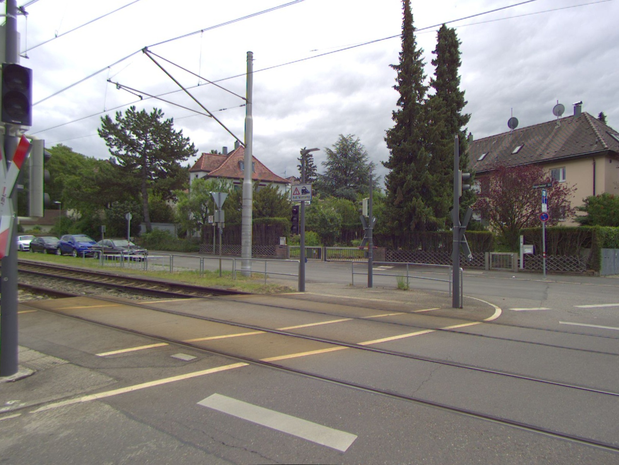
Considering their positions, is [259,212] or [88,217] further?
[88,217]

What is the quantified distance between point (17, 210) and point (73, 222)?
48.1 metres

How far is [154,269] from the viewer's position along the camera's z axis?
57.0ft

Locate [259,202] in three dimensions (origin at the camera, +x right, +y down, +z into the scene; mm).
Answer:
(-4145, -2347, 31550)

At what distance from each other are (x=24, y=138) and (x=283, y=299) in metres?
5.98

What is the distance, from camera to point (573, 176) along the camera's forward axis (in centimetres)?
2866

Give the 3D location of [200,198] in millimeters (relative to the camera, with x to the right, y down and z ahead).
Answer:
(-10007, -3030, 34795)

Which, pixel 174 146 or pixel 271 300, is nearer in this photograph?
pixel 271 300

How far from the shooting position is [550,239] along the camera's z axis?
19720 mm

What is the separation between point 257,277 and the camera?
1554 centimetres

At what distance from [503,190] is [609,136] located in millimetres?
12362

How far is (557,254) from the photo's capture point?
19210 millimetres

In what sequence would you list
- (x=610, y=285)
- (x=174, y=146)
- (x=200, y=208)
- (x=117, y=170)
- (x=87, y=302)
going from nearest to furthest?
(x=87, y=302) < (x=610, y=285) < (x=200, y=208) < (x=117, y=170) < (x=174, y=146)

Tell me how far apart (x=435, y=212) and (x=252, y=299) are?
1737cm

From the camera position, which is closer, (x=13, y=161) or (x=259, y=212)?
(x=13, y=161)

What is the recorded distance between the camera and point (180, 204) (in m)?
33.5

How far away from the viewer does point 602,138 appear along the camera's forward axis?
93.4 feet

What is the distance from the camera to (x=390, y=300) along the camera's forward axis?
9282 millimetres

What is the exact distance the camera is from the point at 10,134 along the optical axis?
360cm

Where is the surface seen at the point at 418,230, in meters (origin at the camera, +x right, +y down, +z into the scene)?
(6.57, -0.11, 23.17)

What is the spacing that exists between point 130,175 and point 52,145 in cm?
4122

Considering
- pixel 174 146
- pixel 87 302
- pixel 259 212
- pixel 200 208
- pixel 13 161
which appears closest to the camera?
pixel 13 161

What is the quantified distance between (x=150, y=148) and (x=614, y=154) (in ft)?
132
